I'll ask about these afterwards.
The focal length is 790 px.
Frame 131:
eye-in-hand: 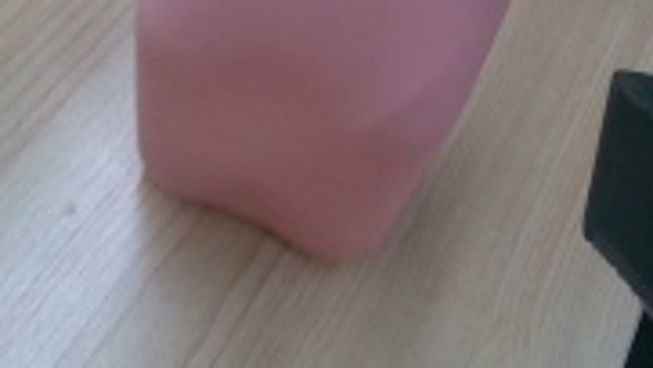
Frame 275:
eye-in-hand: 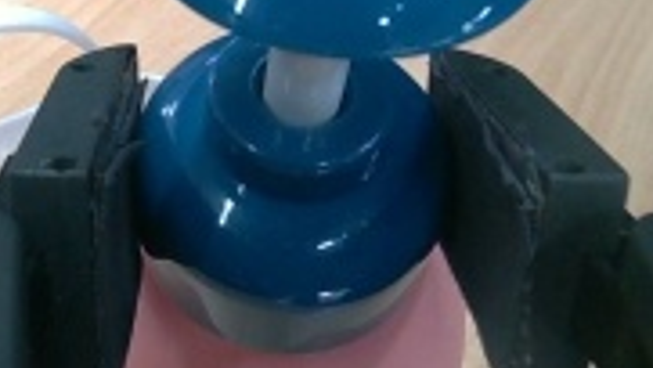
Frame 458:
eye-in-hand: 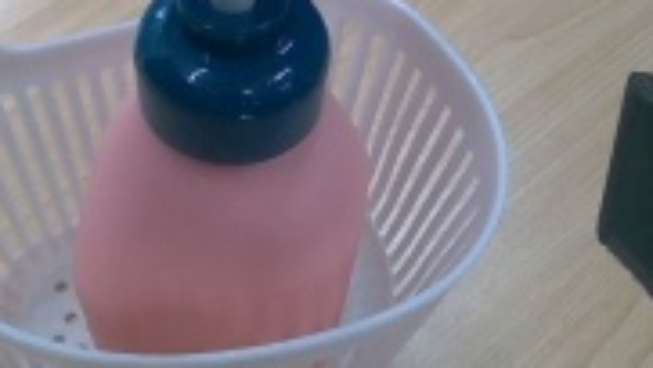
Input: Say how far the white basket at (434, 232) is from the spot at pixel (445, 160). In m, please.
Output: They're about 0.022m apart.
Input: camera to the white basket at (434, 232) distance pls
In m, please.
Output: That's 0.220m.
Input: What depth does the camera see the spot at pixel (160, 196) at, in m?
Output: Roughly 0.155m.
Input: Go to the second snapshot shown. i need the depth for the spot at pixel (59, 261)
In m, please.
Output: Roughly 0.074m.
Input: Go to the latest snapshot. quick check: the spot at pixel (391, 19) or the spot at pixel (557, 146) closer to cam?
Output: Closer: the spot at pixel (391, 19)
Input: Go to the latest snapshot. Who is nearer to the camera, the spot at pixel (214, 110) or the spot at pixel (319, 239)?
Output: The spot at pixel (214, 110) is nearer the lens.
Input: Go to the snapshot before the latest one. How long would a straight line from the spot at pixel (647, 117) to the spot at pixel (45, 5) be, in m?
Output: That's roughly 0.317m.
